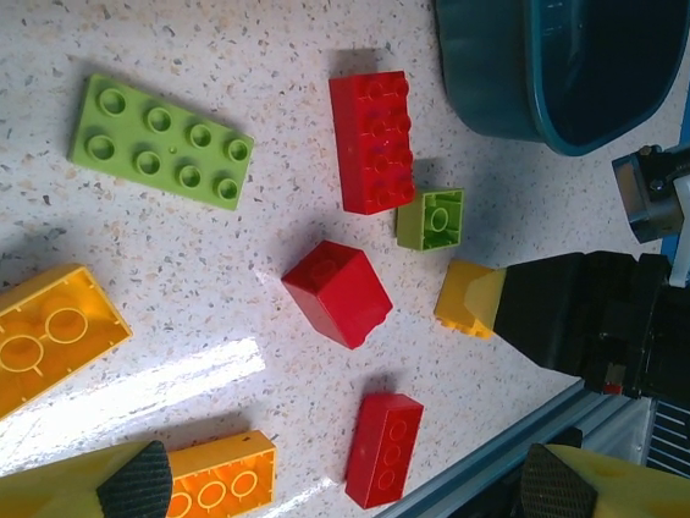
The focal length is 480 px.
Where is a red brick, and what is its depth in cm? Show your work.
Location: (382, 448)
Edge pixels: (367, 508), (394, 394)
Apparent size = √((394 − 367)² + (508 − 394)²) = 117 px
Actual size ≈ 6.9 cm
Distance from the camera = focal length × actual size / apparent size = 480 × 6.9 / 117 = 28.3 cm
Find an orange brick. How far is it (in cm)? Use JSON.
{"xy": [220, 478], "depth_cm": 21.7}
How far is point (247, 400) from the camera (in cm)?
23.8
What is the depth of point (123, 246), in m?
0.186
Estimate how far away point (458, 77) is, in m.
0.244
